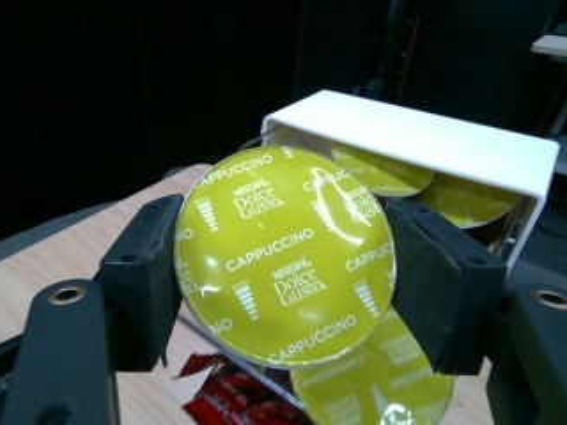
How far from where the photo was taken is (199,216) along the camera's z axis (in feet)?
0.260

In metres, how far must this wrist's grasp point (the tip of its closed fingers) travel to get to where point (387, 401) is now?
0.062

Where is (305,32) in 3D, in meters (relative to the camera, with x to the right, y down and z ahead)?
(0.073, -0.615, 1.323)

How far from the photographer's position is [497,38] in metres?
1.400

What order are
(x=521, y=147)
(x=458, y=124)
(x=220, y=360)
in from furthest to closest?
(x=220, y=360) → (x=458, y=124) → (x=521, y=147)

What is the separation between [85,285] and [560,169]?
73.26 inches

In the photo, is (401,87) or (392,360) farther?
(401,87)

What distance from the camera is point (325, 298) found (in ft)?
0.255

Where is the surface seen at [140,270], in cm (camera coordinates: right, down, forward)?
(-2.5, 1.0, 6.5)

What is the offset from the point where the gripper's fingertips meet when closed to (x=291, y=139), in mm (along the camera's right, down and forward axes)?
(5, -51, 124)

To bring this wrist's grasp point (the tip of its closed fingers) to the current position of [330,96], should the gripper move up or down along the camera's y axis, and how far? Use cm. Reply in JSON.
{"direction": "up", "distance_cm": 8.0}

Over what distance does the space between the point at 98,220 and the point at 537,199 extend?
0.519m

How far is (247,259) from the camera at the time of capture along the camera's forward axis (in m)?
0.077

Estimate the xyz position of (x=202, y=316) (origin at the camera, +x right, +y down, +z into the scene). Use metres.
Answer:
(-0.016, 0.020, 0.075)

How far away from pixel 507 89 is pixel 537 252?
25.21 inches

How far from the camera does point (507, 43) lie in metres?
1.371

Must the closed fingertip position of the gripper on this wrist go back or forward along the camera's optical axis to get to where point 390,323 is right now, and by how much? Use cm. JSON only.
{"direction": "forward", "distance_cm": 2.4}

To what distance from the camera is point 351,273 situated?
80 millimetres

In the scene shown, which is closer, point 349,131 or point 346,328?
point 346,328

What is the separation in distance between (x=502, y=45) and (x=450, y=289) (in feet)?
5.296

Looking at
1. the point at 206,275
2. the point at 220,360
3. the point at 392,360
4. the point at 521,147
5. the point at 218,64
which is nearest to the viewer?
the point at 206,275

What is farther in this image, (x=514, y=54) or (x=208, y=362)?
(x=514, y=54)

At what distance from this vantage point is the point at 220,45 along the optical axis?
4.104 feet

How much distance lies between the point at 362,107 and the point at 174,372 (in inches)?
11.21

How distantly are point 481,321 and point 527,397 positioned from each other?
0.52 inches

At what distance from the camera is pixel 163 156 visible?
4.287ft

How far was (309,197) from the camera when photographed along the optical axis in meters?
0.082
